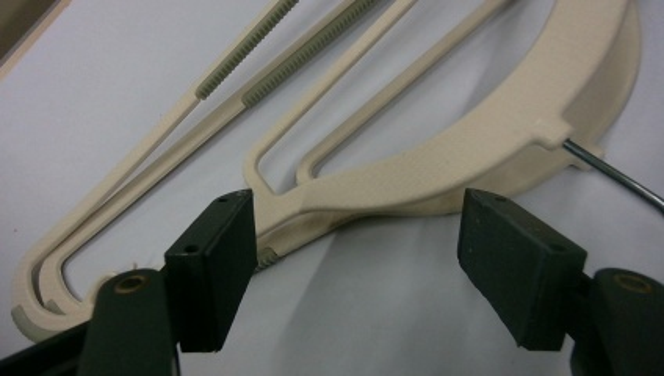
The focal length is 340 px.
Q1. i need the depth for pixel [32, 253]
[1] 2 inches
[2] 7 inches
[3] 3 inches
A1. 2

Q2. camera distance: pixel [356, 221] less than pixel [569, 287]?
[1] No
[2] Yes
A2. 1

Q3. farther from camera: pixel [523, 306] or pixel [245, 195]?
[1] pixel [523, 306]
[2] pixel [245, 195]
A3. 2

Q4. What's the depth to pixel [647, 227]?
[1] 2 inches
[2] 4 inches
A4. 2

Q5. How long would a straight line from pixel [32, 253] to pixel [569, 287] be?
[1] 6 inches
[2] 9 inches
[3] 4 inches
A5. 2

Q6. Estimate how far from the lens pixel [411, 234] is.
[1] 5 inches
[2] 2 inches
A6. 1

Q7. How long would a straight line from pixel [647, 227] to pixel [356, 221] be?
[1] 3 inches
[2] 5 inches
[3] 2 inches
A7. 1

